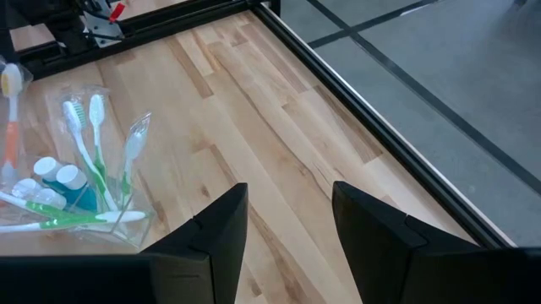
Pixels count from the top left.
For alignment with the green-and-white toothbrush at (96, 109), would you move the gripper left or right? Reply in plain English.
The side of the gripper that the green-and-white toothbrush at (96, 109) is on is the left.

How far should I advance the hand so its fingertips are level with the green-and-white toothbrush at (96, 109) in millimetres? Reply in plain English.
Along the tool axis, the green-and-white toothbrush at (96, 109) sits beyond the tool tip by 182 mm.

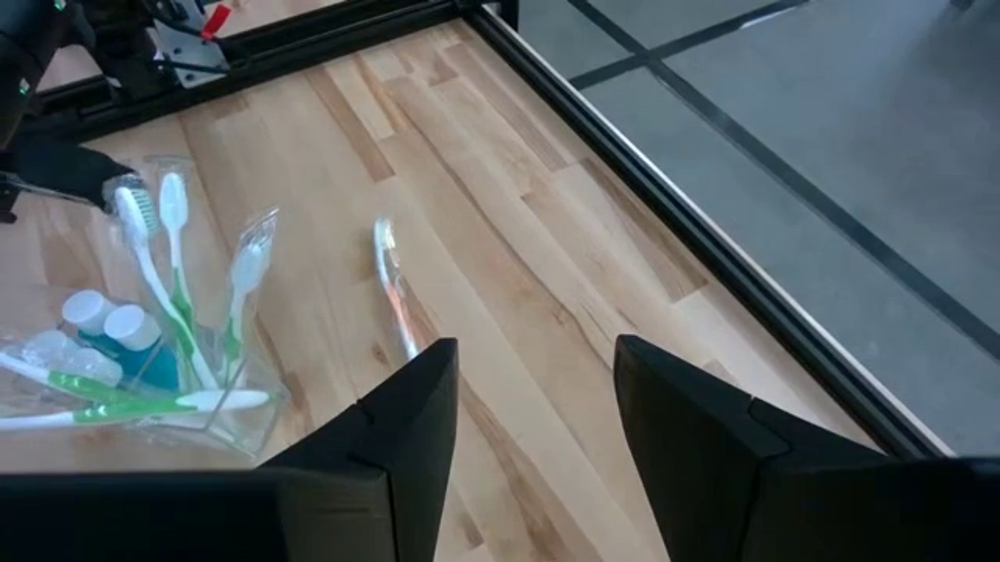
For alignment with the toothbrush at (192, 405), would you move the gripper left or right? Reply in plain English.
The side of the gripper that the toothbrush at (192, 405) is on is the left.

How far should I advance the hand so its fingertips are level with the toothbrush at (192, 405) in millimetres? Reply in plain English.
Along the tool axis, the toothbrush at (192, 405) sits beyond the tool tip by 159 mm.

